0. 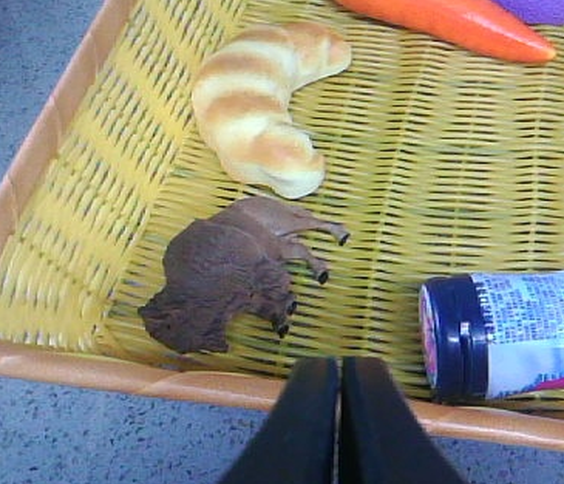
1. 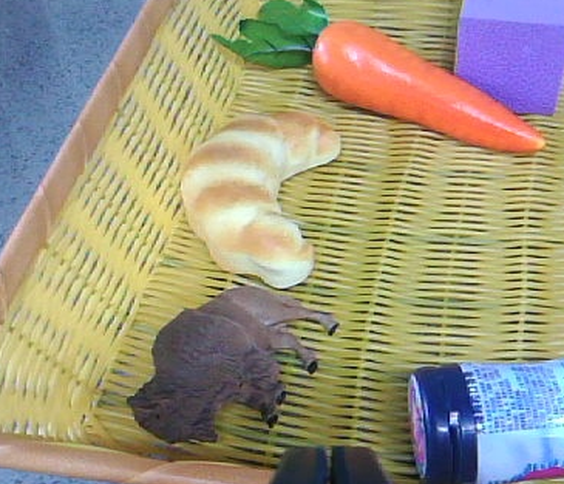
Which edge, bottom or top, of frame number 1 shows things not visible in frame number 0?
Top

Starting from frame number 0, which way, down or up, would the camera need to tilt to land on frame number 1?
Up

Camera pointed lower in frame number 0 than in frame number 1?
Yes

